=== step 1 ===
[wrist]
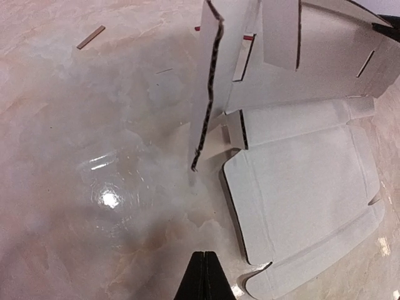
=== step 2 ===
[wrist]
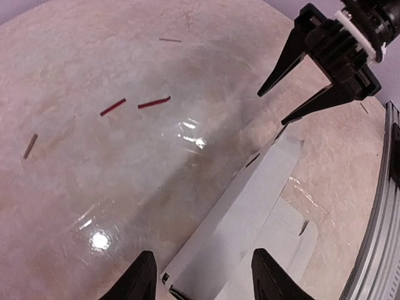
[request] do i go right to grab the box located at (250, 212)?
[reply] Yes
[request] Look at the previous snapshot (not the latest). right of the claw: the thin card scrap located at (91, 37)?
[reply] No
